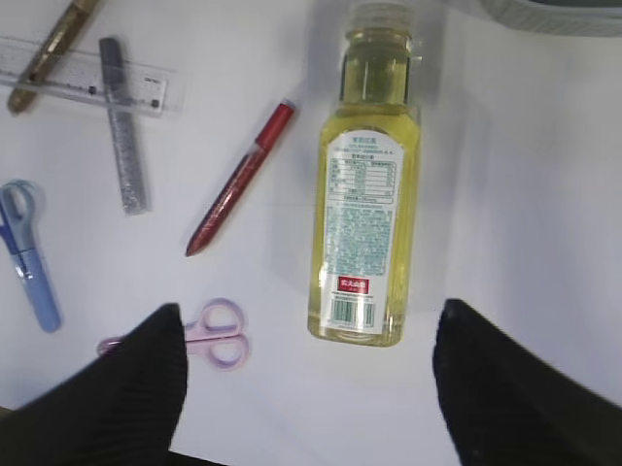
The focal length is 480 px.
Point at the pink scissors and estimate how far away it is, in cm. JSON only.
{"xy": [206, 339], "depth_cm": 36.6}
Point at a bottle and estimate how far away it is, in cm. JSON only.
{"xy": [367, 175], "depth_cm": 26.8}
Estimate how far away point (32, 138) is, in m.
0.382
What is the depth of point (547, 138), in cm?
30.4
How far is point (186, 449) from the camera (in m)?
0.382
